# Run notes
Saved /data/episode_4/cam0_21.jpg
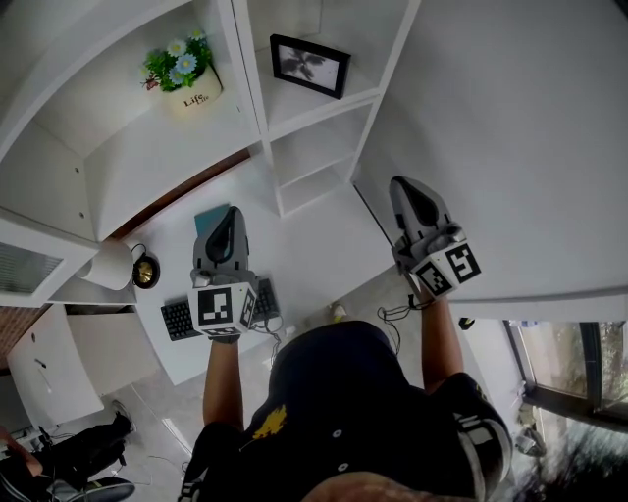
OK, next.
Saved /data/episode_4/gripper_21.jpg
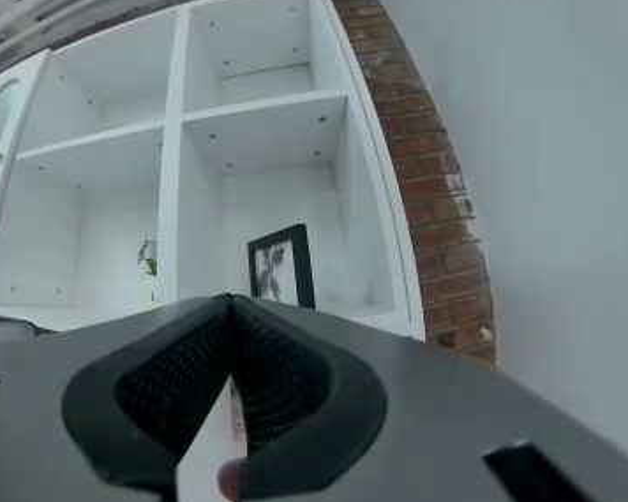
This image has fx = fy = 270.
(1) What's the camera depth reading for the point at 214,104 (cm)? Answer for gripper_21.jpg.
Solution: Approximately 53cm.
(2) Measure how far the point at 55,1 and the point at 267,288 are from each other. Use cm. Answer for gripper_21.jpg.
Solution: 154cm
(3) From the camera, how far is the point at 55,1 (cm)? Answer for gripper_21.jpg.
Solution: Somewhere near 47cm.
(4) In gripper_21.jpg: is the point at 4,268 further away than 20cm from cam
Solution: yep
